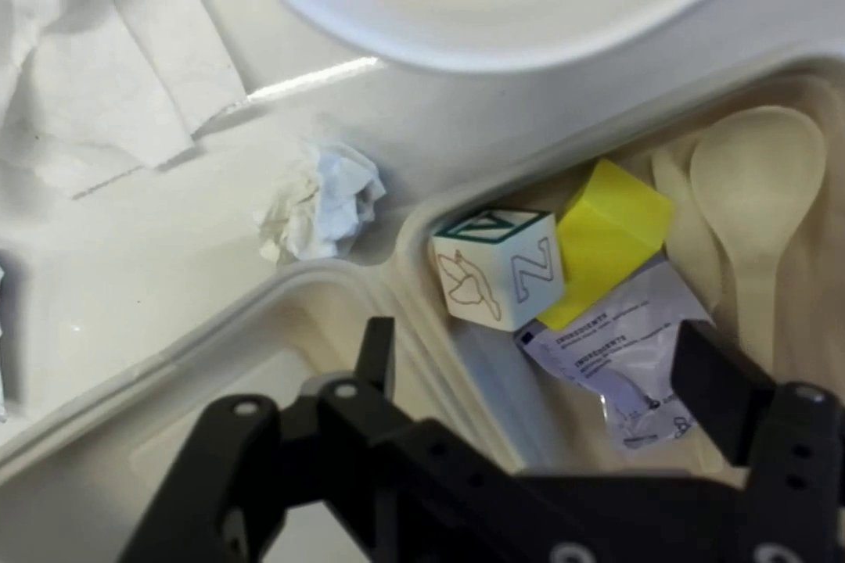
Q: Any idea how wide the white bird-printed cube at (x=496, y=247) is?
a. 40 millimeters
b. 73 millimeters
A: a. 40 millimeters
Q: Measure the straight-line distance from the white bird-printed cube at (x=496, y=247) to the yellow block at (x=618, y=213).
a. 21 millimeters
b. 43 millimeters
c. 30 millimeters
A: b. 43 millimeters
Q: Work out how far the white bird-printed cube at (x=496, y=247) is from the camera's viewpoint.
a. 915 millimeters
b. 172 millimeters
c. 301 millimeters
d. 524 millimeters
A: b. 172 millimeters
